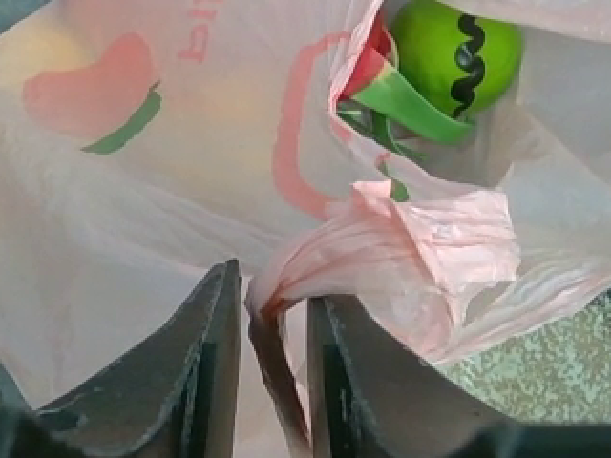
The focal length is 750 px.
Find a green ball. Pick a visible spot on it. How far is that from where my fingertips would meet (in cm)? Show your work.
Where the fingertips would meet: at (271, 279), depth ≈ 14.9 cm
Green ball: at (457, 58), depth ≈ 43.7 cm
Ahead = object depth − fingertip depth = 43.7 − 14.9 = 28.8 cm
Right of the fingertips ≈ 10.5 cm
Down from the fingertips ≈ -9.3 cm
Distance = √(ahead² + right² + down²) = √(28.8² + 10.5² + (-9.3)²) = 32.0 cm
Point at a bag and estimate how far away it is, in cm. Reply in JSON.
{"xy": [610, 174], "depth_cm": 36.9}
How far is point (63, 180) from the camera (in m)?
0.30
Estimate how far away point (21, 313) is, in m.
0.30
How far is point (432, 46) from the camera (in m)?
0.44
